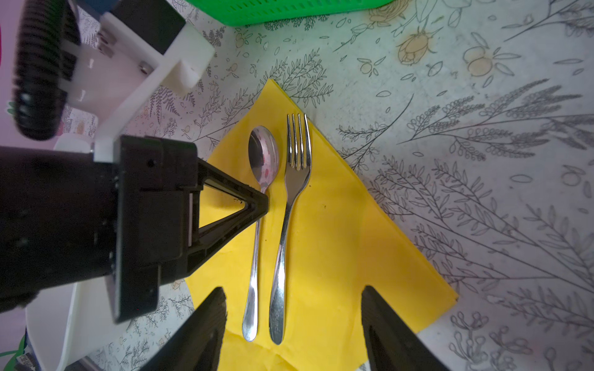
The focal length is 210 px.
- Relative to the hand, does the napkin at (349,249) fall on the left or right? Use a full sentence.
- In this image, the napkin at (349,249) sits on the gripper's right.
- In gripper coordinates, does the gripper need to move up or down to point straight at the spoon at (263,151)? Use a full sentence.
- In the gripper's frame, pointing straight at the spoon at (263,151) requires the gripper to move up.
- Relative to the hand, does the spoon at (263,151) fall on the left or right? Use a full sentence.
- In this image, the spoon at (263,151) sits on the gripper's left.
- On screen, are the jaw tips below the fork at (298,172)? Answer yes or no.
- Yes.
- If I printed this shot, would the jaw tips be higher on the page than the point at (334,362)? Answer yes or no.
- Yes.
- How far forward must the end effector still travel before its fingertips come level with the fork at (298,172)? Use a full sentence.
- Looking down the gripper's axis, the fingertips are behind the fork at (298,172) by 8.8 cm.
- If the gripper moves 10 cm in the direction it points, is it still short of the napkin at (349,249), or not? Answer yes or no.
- No
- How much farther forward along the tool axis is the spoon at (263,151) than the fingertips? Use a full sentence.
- The forward distance from the fingertips along the gripper's pointing direction to the spoon at (263,151) is 9.1 cm.
